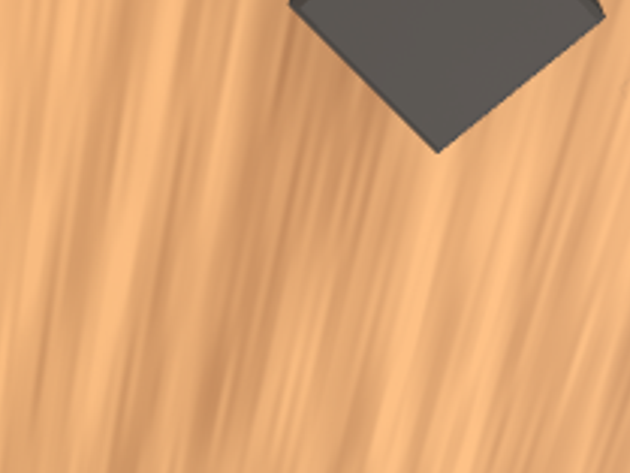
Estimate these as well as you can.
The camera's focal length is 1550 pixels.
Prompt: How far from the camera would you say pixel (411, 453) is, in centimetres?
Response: About 38.3 cm.

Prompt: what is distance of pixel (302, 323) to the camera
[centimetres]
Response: Depth: 36.5 cm.

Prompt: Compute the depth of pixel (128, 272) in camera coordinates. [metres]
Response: Roughly 0.359 m.

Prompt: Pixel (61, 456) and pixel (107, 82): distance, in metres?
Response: Roughly 0.101 m in a straight line.

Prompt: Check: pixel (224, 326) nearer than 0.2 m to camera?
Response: no

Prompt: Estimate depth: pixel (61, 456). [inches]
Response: I'd say 15.1 in.

